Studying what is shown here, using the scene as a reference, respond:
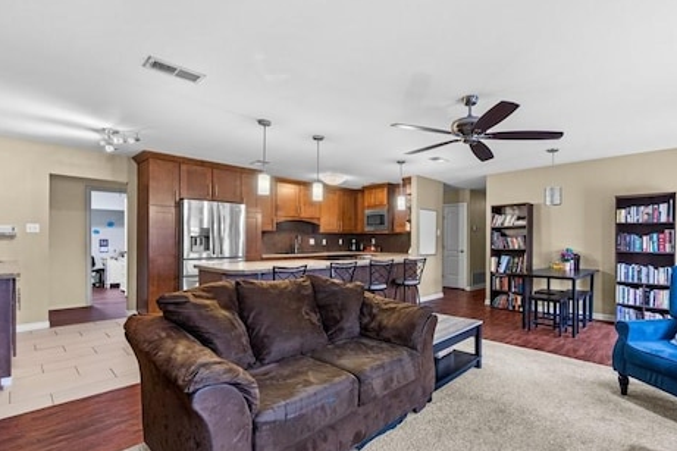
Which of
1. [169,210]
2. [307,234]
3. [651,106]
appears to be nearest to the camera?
[651,106]

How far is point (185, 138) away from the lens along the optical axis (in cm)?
477

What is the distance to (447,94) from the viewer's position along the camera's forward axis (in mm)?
2966

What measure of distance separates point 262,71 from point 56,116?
2.63 m

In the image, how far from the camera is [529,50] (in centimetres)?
225

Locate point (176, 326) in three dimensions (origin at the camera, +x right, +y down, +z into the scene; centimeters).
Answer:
(-86, 56, 212)

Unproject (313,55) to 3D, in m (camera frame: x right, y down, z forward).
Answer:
(-0.14, -1.12, 2.49)

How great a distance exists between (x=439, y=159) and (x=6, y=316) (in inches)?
196

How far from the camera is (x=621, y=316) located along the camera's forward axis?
180 inches

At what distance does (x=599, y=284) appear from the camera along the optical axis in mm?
5069

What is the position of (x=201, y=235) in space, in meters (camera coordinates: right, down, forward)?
(-2.01, 0.17, 5.91)

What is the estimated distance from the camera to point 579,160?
208 inches

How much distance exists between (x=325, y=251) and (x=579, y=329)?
5.22 meters

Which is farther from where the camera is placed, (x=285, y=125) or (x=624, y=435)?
(x=285, y=125)

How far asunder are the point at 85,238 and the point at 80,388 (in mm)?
4239

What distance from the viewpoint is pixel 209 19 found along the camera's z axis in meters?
2.18

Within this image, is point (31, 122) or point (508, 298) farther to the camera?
point (508, 298)

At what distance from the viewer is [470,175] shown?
22.2 ft

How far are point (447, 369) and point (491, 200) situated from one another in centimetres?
431

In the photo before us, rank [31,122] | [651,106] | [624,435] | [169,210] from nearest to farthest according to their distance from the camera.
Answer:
1. [624,435]
2. [651,106]
3. [31,122]
4. [169,210]

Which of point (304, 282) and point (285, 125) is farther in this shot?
point (285, 125)

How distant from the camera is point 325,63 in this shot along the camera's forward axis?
103 inches

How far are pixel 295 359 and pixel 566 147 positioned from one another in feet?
14.2
